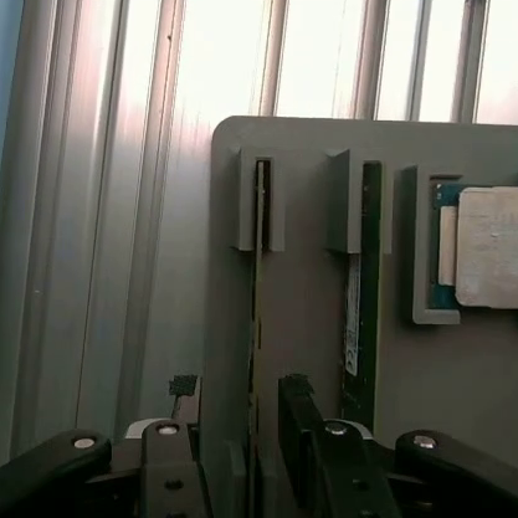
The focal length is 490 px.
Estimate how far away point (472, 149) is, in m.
0.188
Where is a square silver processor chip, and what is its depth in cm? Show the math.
Pixel: (509, 226)
Edges: (510, 309), (514, 188)
Size in the image = √((514 − 510)² + (309 − 188)²) = 121 px
True size ≈ 4.3 cm
Depth = focal length × true size / size in the image = 490 × 4.3 / 121 = 17.4 cm
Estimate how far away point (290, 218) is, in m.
0.186
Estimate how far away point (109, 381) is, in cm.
19.0
